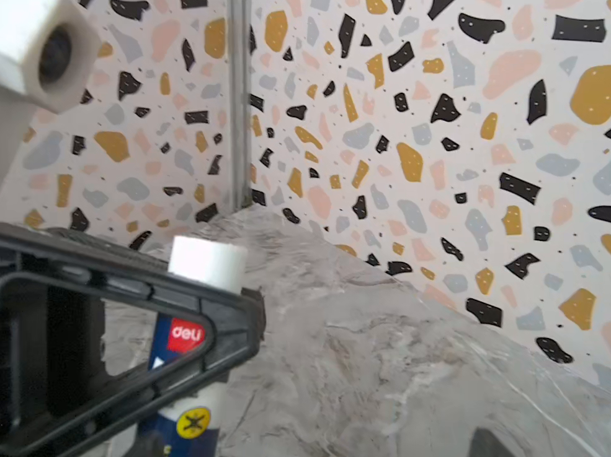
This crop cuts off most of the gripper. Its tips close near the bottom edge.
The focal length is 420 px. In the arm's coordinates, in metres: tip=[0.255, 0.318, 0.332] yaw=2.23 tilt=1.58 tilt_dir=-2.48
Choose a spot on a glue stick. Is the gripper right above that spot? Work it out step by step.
Glue stick: pixel (208, 262)
Going straight down, the gripper lands: below the image
Gap right in the image: about -0.032 m
Gap up in the image: about 0.042 m
Image right, in the arm's axes = (cos(yaw), sin(yaw)) = (cos(2.23), sin(2.23)) = (-0.612, 0.790)
Image up, in the arm's axes = (-sin(yaw), cos(yaw)) = (-0.790, -0.612)
Move = gap right * image right + gap up * image up = -0.032 * (-0.612, 0.790) + 0.042 * (-0.790, -0.612) = (-0.014, -0.051) m
New position = tip + move = (0.255, 0.318) + (-0.014, -0.051) = (0.241, 0.267) m
Distance to move = sqrt((-0.014)^2 + (-0.051)^2) = 0.053 m
Lined up (within 0.02 m)? 0.053 >= 0.02, so no
